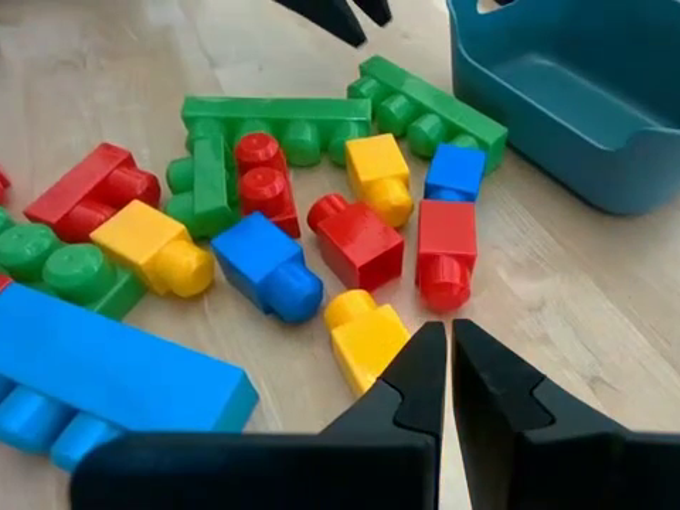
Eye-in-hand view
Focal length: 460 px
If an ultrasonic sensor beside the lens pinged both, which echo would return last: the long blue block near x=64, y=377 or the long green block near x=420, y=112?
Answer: The long green block
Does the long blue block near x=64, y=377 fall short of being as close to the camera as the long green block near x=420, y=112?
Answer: No
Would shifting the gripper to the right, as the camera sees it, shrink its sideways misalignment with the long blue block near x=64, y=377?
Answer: No
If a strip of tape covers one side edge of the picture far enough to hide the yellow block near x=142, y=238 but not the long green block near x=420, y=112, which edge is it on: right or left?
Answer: Left
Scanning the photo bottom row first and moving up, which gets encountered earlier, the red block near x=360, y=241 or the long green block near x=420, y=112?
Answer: The red block
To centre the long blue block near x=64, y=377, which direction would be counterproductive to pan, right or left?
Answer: Right
